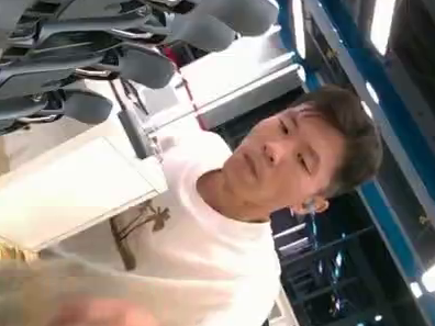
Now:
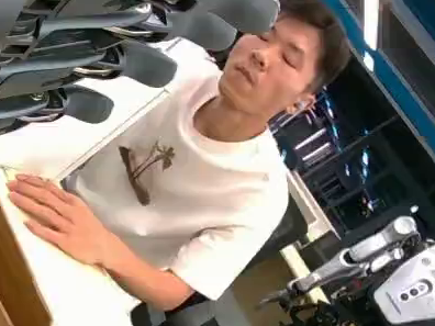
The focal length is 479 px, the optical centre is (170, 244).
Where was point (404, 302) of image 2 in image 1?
out of view
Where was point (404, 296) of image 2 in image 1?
out of view
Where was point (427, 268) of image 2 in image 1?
out of view
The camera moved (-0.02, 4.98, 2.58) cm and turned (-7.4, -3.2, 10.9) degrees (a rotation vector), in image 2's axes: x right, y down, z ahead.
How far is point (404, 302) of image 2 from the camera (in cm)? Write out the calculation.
Same point in image 1: out of view, so can't triangulate
Estimated depth ≈ 186.3 cm
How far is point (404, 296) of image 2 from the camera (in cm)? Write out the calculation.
Same point in image 1: out of view, so can't triangulate
Estimated depth ≈ 186.7 cm
